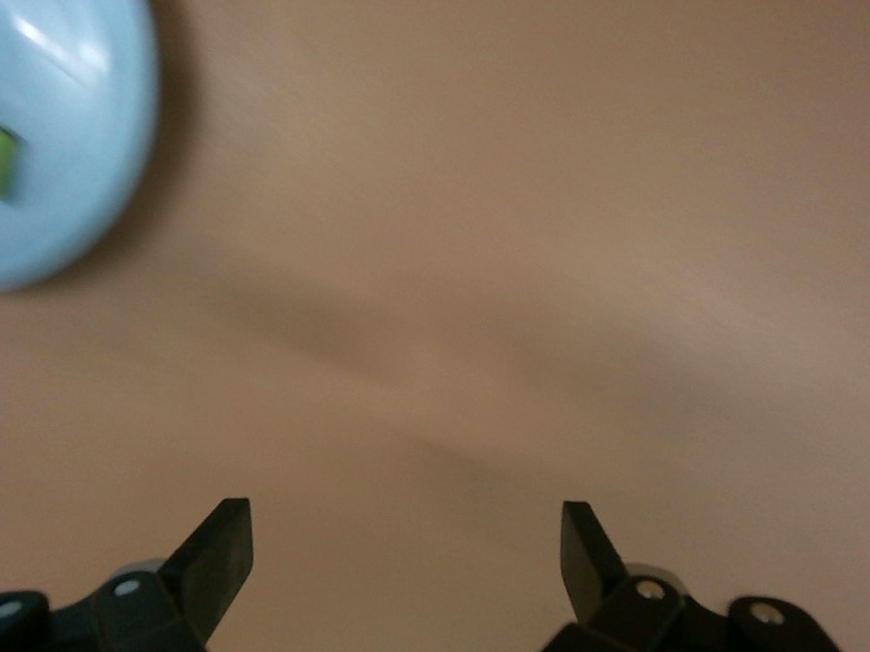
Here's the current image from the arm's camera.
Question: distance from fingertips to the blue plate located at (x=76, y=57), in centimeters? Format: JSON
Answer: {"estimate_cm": 23.9}

